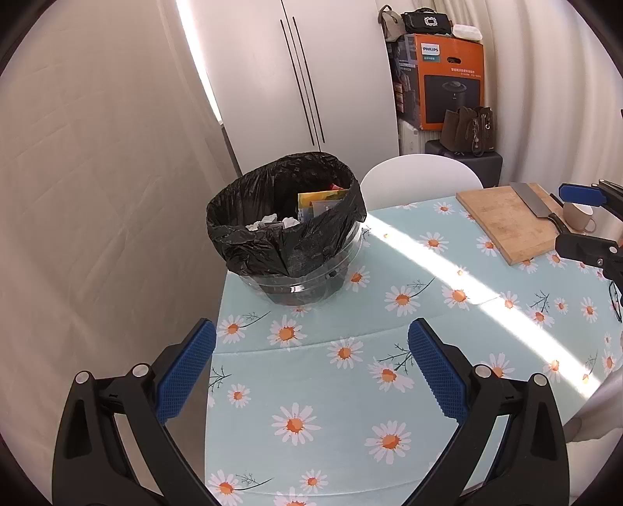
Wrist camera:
Checking: how far is point (x=380, y=359) from my camera right now, in inches? Answer in JSON.
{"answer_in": 12.5}
How much distance separates the camera from point (x=421, y=297), in inches? Answer in JSON.
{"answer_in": 14.7}
Camera distance of point (x=280, y=120), in inches? Answer in JSON.
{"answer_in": 46.9}
Checking: how far is point (x=181, y=163) from my camera right now, in inches? Answer in JSON.
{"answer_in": 28.4}
Guess how far point (x=275, y=292) is from the lens. Measure in inches. Answer in JSON.
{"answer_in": 13.9}
distance from point (x=181, y=163) to point (x=212, y=195), in inches? Answer in JSON.
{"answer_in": 9.3}
I need the actual distance from point (x=421, y=297) to point (x=280, y=120), not the on-screen one. Measure in inches. Answer in JSON.
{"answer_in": 47.7}
Give the depth of point (x=500, y=184) relative to the camera. Measure in inches. Answer in JSON.
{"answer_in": 38.3}
